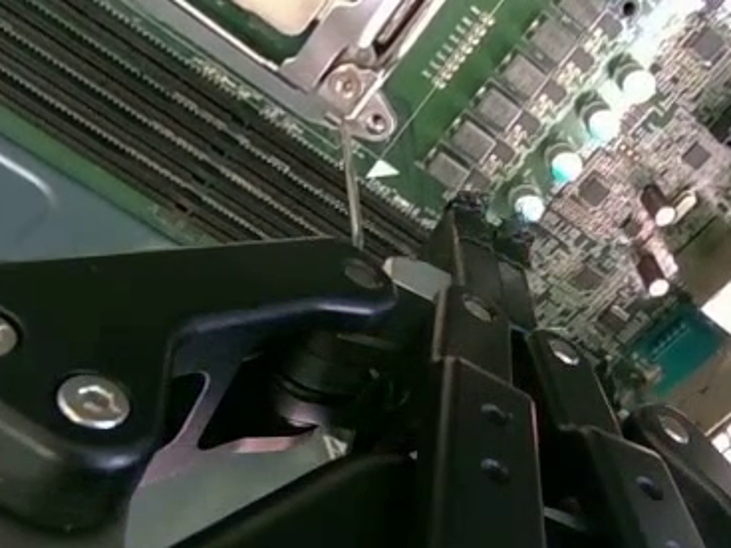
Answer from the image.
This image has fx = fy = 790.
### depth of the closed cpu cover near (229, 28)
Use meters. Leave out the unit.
0.196

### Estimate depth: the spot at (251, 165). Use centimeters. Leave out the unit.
21.5

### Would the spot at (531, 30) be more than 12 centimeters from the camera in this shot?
Yes.

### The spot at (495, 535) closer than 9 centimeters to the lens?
Yes.

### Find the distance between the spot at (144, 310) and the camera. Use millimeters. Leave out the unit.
87

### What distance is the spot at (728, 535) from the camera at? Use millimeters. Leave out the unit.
96

